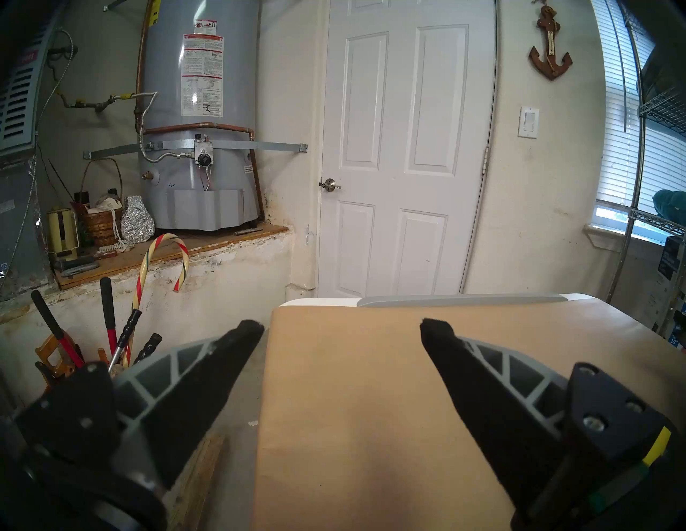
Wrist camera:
Hey, which is nearer the camera, the spot at pixel 91,255 or the spot at pixel 310,47?
The spot at pixel 91,255.
What is the direct line distance between the spot at pixel 310,47 and the spot at pixel 235,208? [m]
0.9 metres.
Depth reading at the spot at pixel 370,268? [m]
1.4 metres.
Is it the spot at pixel 280,285 or the spot at pixel 147,261 that's closer to the camera?
The spot at pixel 147,261.
